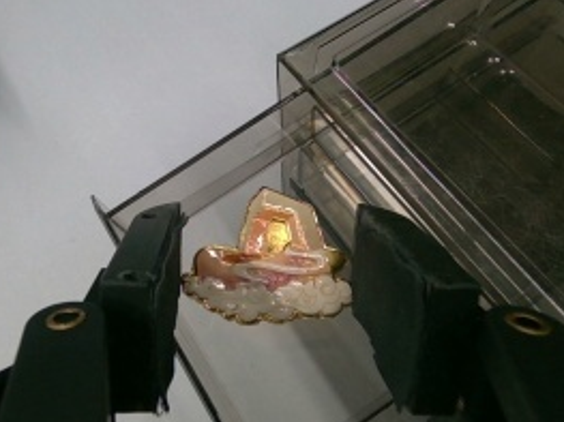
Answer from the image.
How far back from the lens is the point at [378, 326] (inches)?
3.4 in
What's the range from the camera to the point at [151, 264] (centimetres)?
7.3 cm
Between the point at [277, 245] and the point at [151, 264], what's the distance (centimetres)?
2.9 cm
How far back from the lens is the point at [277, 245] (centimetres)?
9.4 cm
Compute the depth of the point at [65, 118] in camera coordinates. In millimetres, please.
249 mm
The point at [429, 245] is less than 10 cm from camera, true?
yes
